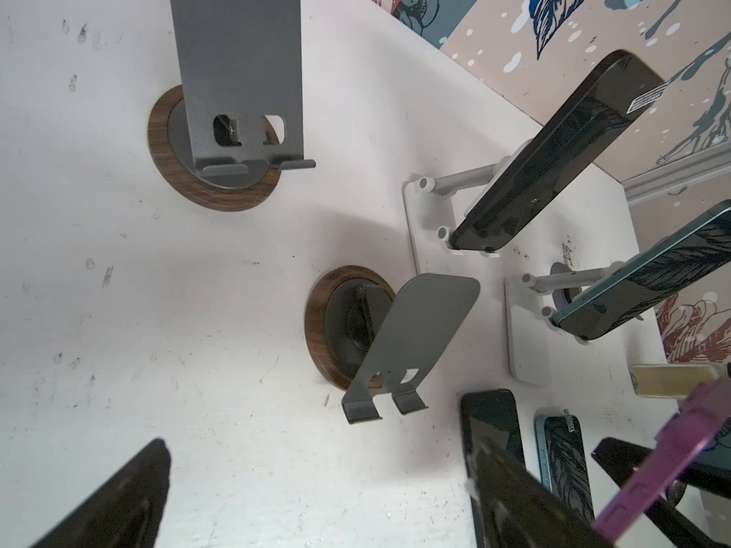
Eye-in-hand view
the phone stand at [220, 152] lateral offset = left by 54 mm
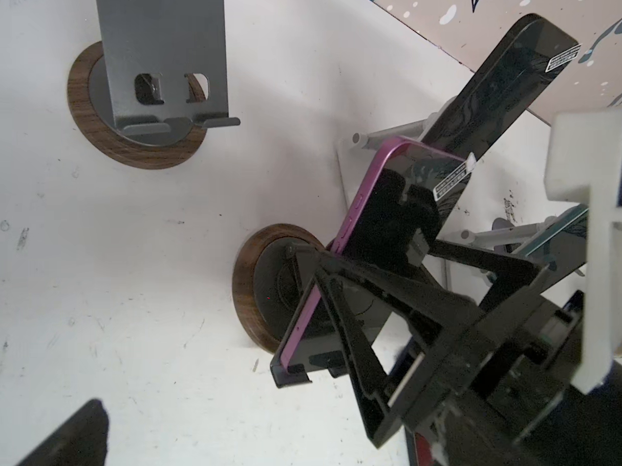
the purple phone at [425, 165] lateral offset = right by 76 mm
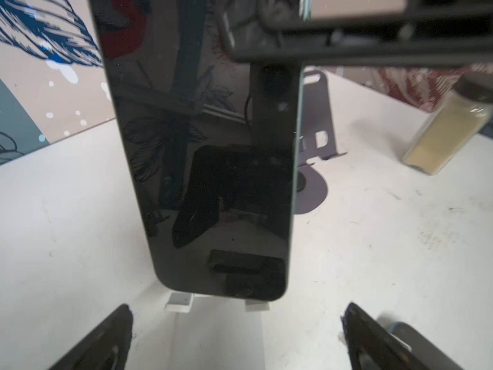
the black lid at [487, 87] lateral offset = right by 247 mm
